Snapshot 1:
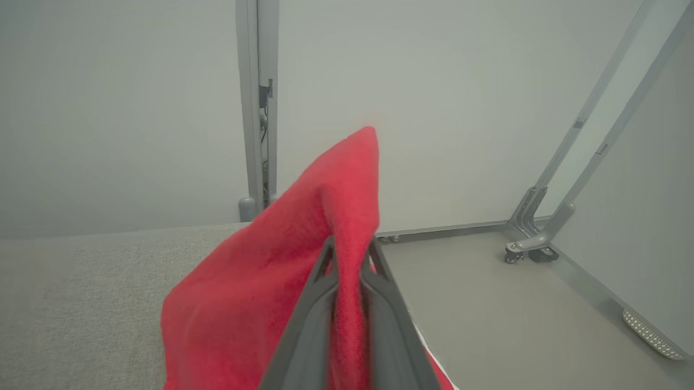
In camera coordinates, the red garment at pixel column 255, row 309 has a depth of 12.3 centimetres.
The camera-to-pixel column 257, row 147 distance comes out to 58.1 centimetres.
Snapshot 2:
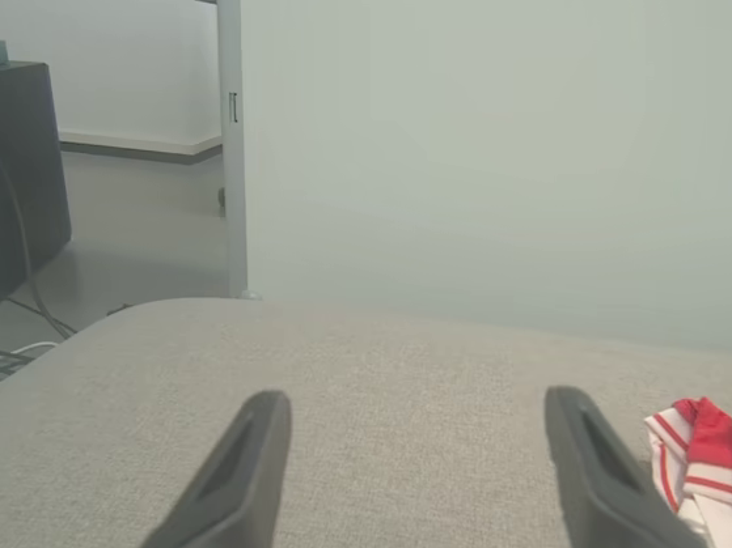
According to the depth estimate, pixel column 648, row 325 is 82.1 centimetres from the camera.
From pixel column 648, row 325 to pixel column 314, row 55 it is 54.2 centimetres.
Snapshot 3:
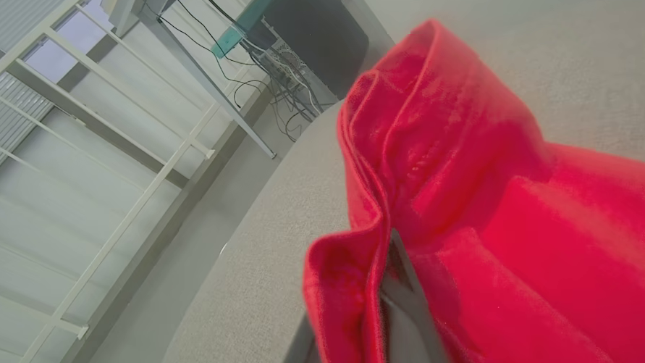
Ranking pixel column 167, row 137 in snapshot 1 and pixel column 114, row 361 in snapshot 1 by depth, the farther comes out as pixel column 167, row 137 in snapshot 1.
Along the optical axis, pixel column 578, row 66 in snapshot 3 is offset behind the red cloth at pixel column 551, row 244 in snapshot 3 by 7.6 centimetres.
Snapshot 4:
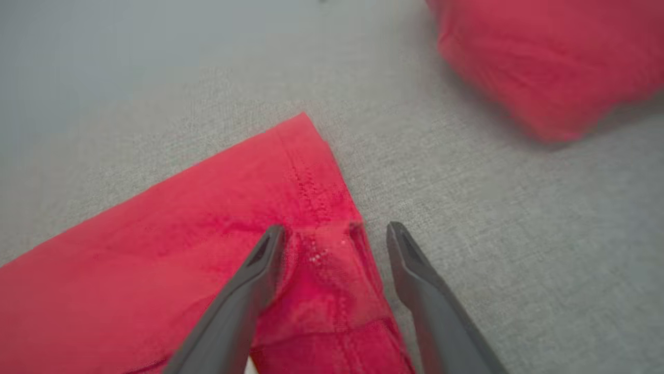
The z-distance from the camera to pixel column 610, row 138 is 10.7 centimetres.
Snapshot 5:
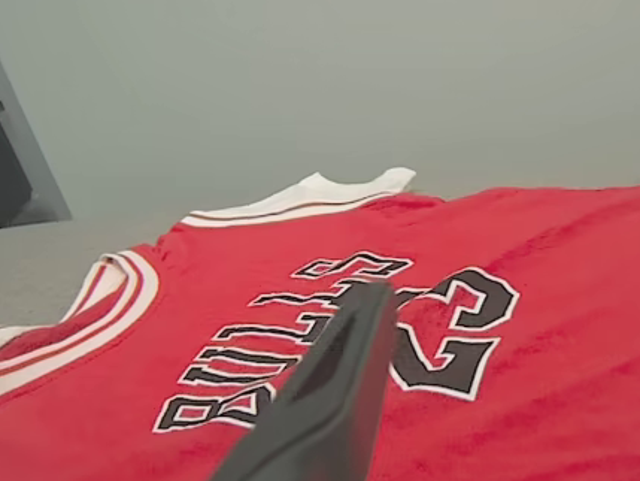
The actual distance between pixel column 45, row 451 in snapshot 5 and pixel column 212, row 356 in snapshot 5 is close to 7.8 centimetres.
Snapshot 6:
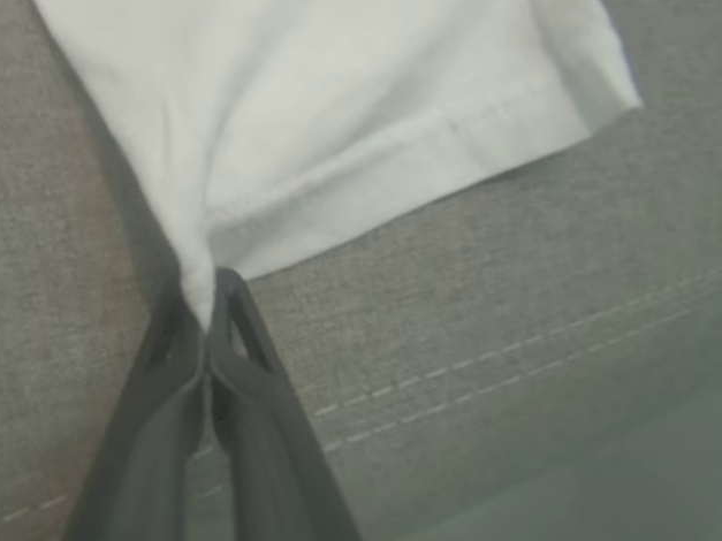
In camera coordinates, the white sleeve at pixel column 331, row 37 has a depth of 10.9 centimetres.
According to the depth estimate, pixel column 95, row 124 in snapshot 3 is 218.1 centimetres from the camera.
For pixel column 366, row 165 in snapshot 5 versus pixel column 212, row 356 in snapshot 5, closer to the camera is pixel column 212, row 356 in snapshot 5.
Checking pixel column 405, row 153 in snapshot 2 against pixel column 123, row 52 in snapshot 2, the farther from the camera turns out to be pixel column 123, row 52 in snapshot 2.
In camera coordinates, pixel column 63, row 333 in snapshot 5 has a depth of 44.7 centimetres.
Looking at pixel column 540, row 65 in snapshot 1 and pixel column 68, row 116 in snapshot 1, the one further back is pixel column 540, row 65 in snapshot 1.
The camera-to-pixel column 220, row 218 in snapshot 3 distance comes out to 190.1 centimetres.
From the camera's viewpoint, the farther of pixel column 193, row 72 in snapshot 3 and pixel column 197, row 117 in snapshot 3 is pixel column 197, row 117 in snapshot 3.
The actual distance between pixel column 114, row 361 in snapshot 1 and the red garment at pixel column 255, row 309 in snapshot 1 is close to 17.5 centimetres.
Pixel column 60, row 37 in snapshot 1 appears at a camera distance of 38.3 centimetres.
